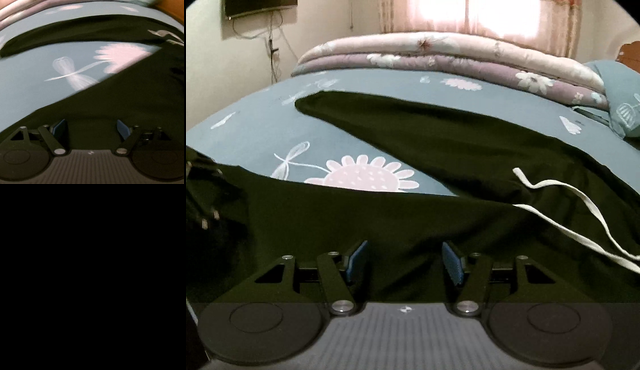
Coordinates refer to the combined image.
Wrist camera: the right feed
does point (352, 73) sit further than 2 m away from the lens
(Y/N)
N
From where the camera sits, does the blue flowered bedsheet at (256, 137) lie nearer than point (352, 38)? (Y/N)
Y
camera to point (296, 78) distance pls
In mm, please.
940 mm
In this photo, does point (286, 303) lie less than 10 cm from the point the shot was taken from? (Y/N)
Y
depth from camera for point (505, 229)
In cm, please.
18.2 cm
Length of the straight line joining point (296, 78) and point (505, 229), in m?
1.259 m
